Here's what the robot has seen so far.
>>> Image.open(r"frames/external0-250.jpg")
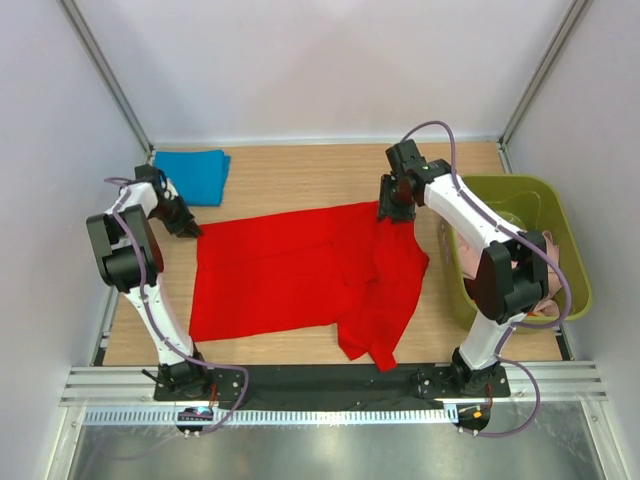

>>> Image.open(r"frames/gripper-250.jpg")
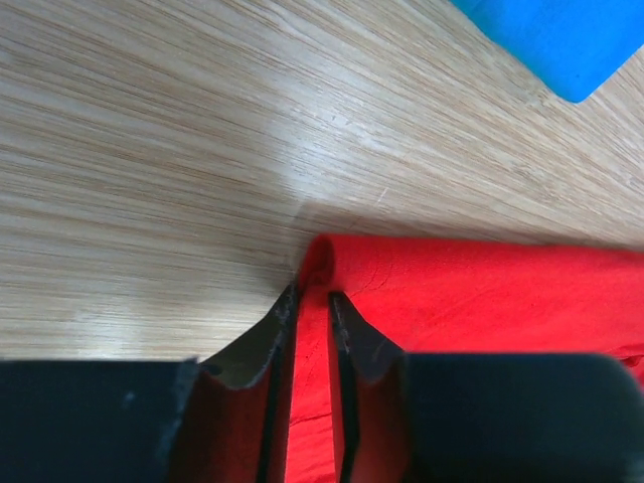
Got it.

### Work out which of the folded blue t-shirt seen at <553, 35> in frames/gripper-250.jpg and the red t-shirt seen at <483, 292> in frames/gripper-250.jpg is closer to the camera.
The folded blue t-shirt

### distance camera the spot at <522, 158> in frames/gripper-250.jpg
15.0 cm

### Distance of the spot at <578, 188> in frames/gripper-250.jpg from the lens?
17.6 cm

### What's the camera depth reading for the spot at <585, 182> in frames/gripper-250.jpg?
17.5 cm

